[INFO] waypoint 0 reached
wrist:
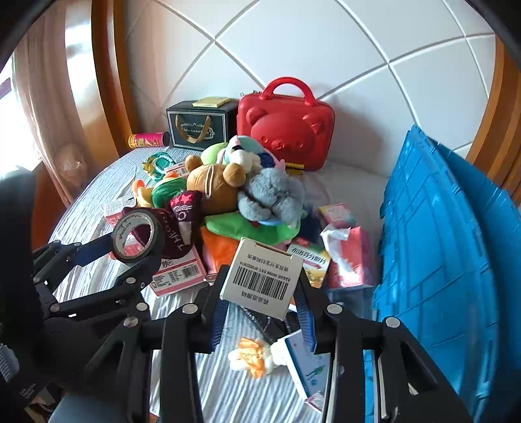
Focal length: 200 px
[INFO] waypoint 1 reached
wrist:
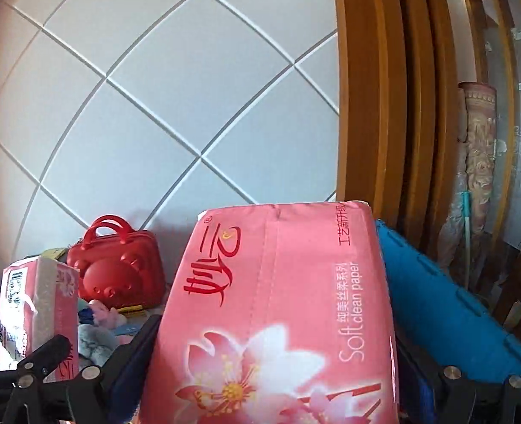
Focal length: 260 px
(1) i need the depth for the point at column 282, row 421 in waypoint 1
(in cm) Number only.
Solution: 6.0
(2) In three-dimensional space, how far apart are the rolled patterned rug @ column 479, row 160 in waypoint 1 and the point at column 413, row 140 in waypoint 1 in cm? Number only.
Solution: 42.2
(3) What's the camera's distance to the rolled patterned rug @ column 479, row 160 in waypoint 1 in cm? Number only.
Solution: 82.5
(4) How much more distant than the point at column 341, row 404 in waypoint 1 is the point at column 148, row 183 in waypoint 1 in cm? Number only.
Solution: 71.4
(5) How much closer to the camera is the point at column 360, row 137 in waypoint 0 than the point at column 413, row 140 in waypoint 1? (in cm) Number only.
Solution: 13.5
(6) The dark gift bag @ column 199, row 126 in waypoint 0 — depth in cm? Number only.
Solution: 64.4
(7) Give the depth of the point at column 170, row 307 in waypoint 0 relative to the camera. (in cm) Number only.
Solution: 35.2
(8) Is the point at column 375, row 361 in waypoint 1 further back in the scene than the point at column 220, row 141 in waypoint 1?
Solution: No
